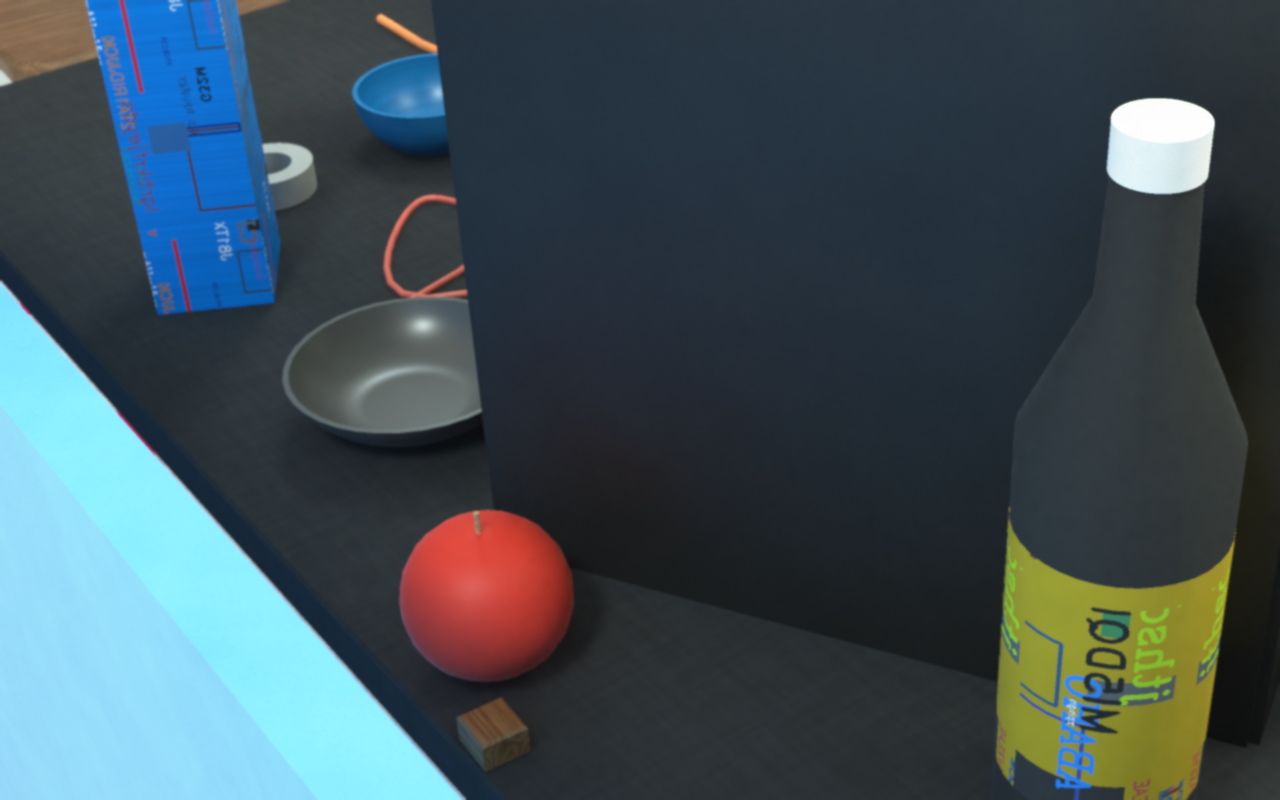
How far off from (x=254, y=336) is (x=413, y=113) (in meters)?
0.273

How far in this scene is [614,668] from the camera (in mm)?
838

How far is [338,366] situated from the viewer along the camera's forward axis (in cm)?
103.1

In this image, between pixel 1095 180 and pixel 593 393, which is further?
pixel 593 393

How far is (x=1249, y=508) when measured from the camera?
716mm

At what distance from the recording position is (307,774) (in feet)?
1.126

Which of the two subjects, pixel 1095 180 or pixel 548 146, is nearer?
pixel 1095 180

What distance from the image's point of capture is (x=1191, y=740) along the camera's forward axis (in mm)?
684

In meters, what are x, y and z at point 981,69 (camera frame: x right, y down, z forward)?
(0.119, -0.115, 0.669)

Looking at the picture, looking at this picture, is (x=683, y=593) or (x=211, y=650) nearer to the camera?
(x=211, y=650)

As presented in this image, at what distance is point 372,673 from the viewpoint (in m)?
0.861

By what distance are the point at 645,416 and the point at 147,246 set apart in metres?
0.394

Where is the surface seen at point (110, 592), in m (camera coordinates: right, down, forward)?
(-0.117, 0.042, 0.424)

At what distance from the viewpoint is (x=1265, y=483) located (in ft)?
2.319

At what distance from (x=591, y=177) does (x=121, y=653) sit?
0.376 m

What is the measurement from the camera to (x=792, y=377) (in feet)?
2.555

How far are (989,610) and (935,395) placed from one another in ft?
0.343
